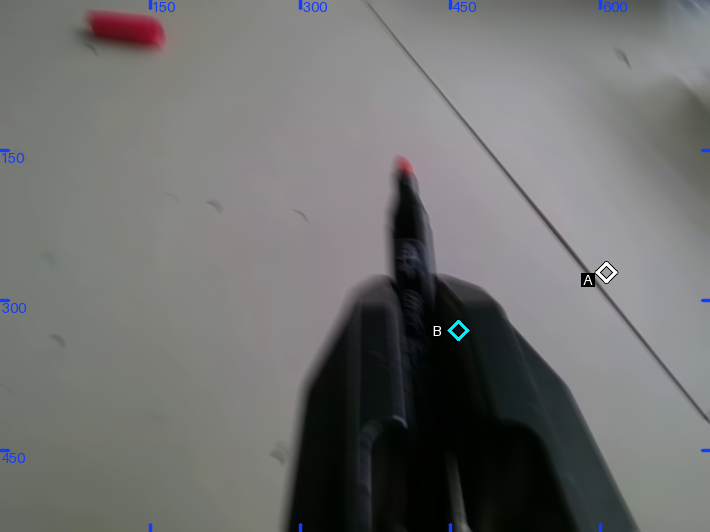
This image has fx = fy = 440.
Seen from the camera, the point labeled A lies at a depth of 20.9 cm.
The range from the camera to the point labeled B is 6.9 cm.
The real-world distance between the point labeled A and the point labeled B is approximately 17.6 cm.
